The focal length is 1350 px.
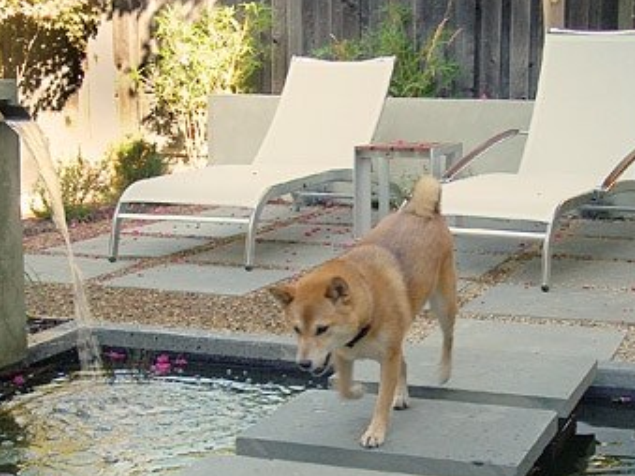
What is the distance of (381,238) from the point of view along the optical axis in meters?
3.81

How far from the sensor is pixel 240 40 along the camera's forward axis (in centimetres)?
1027

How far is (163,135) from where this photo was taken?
434 inches

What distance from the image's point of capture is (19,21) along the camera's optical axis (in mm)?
10893

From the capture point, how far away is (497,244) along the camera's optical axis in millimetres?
7599

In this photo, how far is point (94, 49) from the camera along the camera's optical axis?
36.7 ft

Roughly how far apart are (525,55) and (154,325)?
17.9 ft

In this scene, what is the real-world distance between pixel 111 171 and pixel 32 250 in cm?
301

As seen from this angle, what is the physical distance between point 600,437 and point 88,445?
1546 millimetres

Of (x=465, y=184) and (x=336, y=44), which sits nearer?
(x=465, y=184)

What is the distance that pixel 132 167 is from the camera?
10.3 metres

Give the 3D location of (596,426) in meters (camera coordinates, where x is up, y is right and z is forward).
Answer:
(-0.59, 0.88, 4.22)

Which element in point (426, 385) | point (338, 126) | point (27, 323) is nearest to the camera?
point (426, 385)

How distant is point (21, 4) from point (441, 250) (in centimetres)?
726

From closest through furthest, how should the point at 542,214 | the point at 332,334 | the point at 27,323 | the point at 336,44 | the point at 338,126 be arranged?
the point at 332,334 → the point at 27,323 → the point at 542,214 → the point at 338,126 → the point at 336,44

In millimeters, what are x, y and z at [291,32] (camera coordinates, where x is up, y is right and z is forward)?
(1605, -206, 10607)

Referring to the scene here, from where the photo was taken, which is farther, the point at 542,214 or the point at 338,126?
the point at 338,126

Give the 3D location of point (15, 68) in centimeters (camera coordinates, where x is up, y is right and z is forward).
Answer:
(137, -244, 1095)

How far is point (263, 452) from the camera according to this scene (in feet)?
12.0

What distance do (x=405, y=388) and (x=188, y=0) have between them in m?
7.48

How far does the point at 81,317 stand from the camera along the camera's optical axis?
17.2ft

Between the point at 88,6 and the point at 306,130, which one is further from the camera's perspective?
the point at 88,6

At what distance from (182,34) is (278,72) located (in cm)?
81
